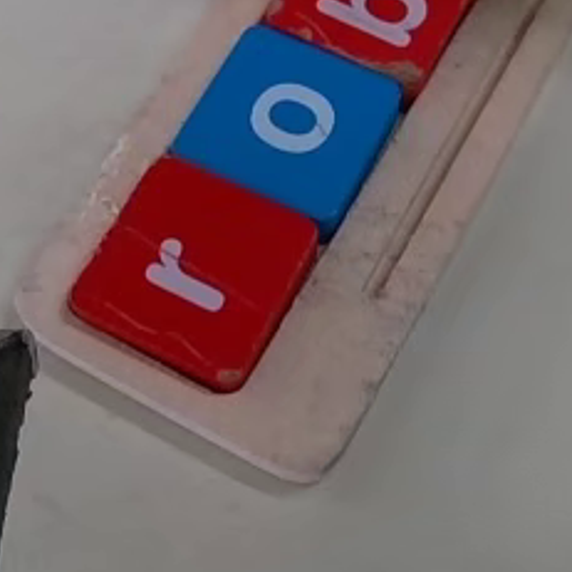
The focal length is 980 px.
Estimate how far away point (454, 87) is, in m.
0.174
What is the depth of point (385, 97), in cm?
16.8
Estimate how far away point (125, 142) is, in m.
0.172
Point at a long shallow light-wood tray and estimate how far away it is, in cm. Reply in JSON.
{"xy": [293, 417], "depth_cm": 15.2}
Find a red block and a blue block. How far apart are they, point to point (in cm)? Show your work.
Red block: at (194, 278), depth ≈ 15.5 cm
Blue block: at (293, 120), depth ≈ 16.6 cm
Difference across the image ≈ 3.1 cm
Depth difference = 16.6 - 15.5 = 1.1 cm
Total distance = √(difference across the image² + depth difference²) = √(3.1² + 1.1²) = 3.3 cm
